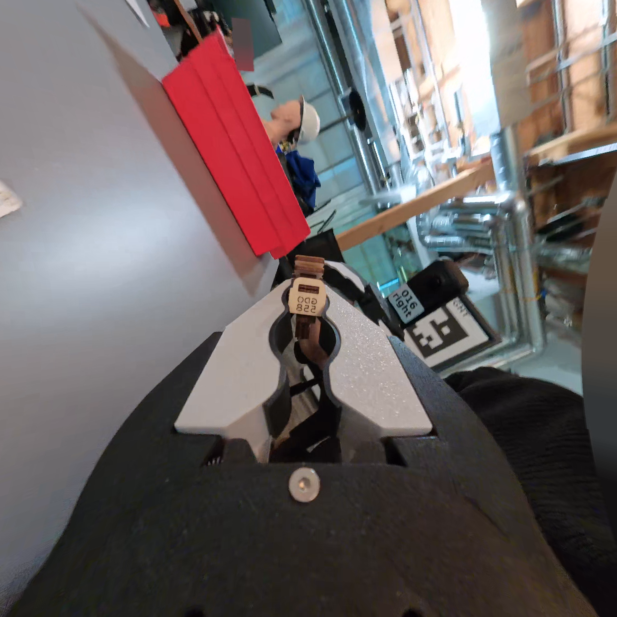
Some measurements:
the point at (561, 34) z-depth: 215.7 centimetres
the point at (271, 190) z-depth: 40.0 centimetres
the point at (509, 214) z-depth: 222.5 centimetres
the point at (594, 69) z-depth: 209.3 centimetres
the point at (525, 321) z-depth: 262.2 centimetres
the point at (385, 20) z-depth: 361.6 centimetres
